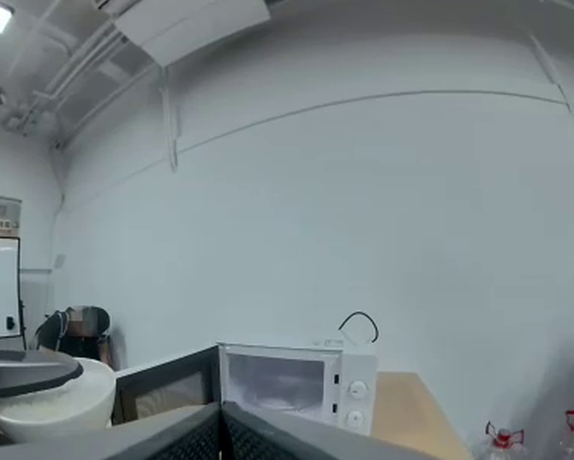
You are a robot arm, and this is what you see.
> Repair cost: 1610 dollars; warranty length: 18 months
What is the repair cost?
1610 dollars
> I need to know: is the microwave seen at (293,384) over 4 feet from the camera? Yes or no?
no
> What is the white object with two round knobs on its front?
A microwave
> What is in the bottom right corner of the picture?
There are clear bottles with red caps and handles in the bottom right corner.
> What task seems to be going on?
Heating food
